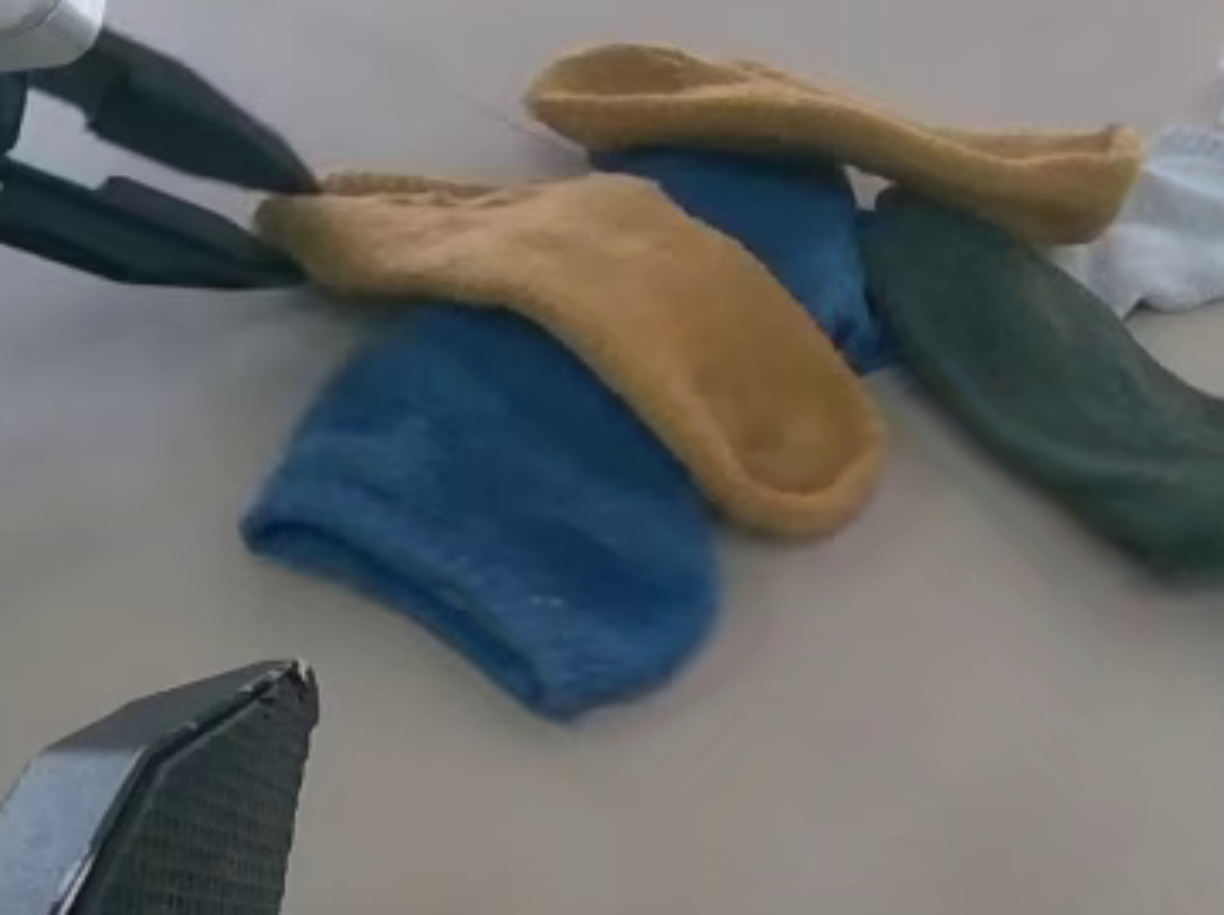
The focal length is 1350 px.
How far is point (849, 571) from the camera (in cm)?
28.5
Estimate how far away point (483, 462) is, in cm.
27.6
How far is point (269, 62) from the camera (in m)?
0.430
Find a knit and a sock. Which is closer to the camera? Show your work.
Knit: at (659, 303), depth ≈ 29.7 cm
Sock: at (1045, 184), depth ≈ 33.6 cm
Depths: 29.7 < 33.6
Closer to the camera: knit
